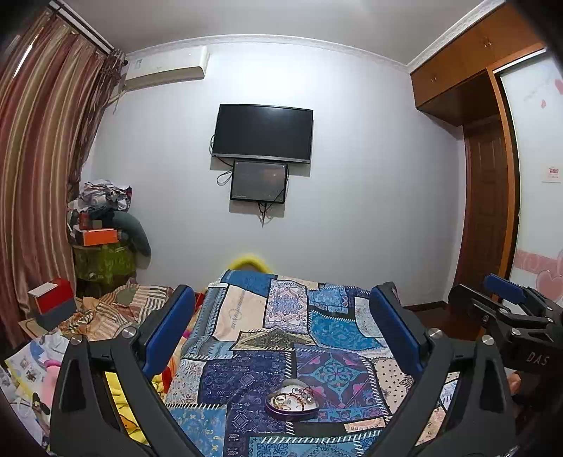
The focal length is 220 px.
narrower than 7 in, the smaller screen at (258,181)? Yes or no?
no
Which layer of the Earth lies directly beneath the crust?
The mantle
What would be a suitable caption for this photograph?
A black gripper reaches into a bedroom with a patchwork bedspread and wall-mounted screens.
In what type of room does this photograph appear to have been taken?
A bedroom
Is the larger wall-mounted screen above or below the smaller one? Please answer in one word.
Above
